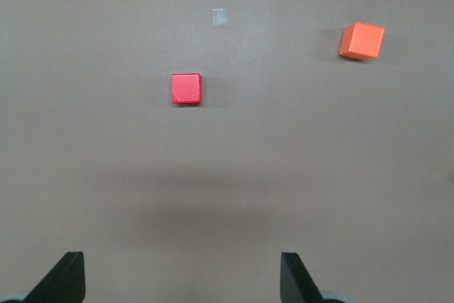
Question: For a two-finger grasp, how wide is the cube @ (362, 38) in cm?
Answer: 6.4

Question: The cube @ (362, 38) is how far from the camera in cm?
Answer: 54.5

